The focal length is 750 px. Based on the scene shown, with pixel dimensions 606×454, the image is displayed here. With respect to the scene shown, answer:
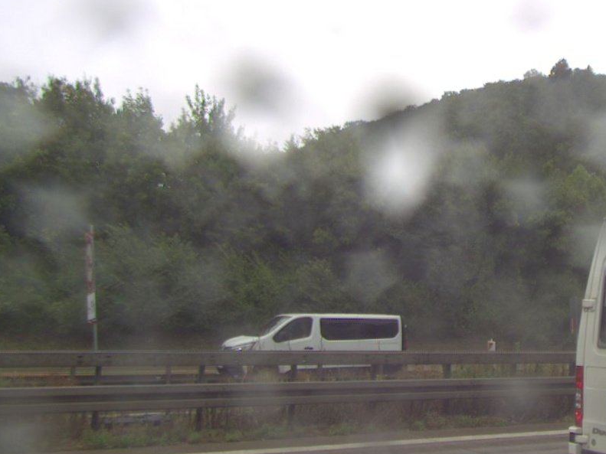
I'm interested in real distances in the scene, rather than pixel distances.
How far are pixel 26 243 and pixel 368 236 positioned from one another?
643 inches

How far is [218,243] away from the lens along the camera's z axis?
40807 millimetres

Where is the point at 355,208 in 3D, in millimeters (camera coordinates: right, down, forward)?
(2784, -893, 39686)

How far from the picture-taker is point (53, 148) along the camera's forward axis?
124ft

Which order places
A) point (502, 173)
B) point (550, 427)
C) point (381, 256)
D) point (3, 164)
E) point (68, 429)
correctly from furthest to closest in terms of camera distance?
1. point (502, 173)
2. point (381, 256)
3. point (3, 164)
4. point (68, 429)
5. point (550, 427)

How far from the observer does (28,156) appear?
1428 inches

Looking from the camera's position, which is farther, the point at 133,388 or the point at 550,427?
the point at 133,388

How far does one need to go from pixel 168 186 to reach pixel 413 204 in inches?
562

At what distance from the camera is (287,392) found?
10976 mm

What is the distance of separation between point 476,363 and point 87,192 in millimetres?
36264

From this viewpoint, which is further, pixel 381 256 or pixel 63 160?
pixel 381 256

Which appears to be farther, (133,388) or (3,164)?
(3,164)

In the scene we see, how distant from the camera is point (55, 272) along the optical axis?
34.4 metres

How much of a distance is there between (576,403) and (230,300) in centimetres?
3215

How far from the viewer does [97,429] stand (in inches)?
369

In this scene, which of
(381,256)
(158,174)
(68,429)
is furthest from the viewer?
(381,256)

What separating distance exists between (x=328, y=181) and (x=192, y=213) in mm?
7647

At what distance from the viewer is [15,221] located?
39.0 metres

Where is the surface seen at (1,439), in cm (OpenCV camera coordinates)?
(-335, 233, 891)

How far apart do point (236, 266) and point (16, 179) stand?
10.2 m

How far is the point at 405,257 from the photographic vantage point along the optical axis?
44.1 meters

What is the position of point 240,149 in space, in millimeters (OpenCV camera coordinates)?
(-2943, -3576, 38875)

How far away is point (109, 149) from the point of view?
3694 centimetres
